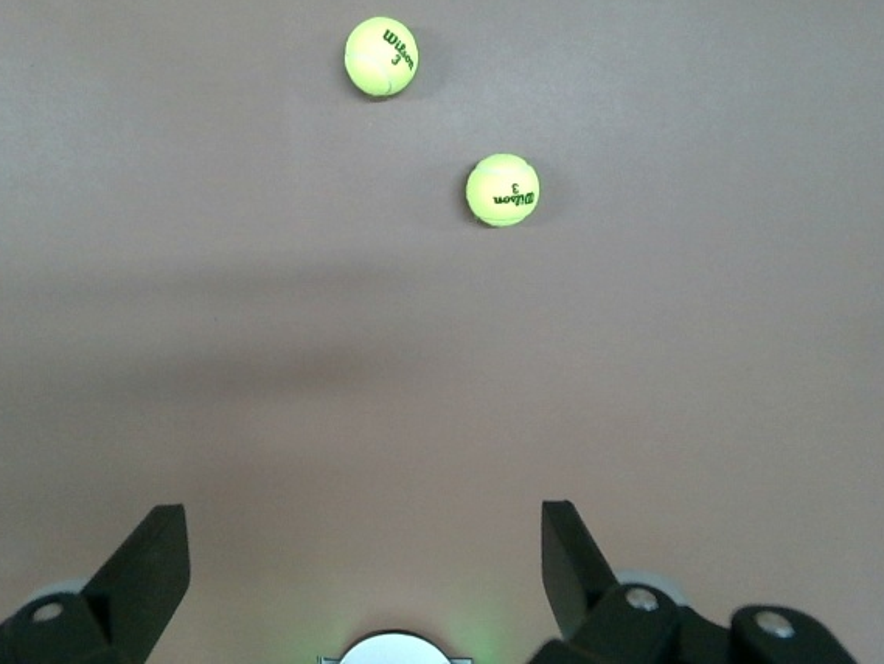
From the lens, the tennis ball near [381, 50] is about twenty-one inches away.
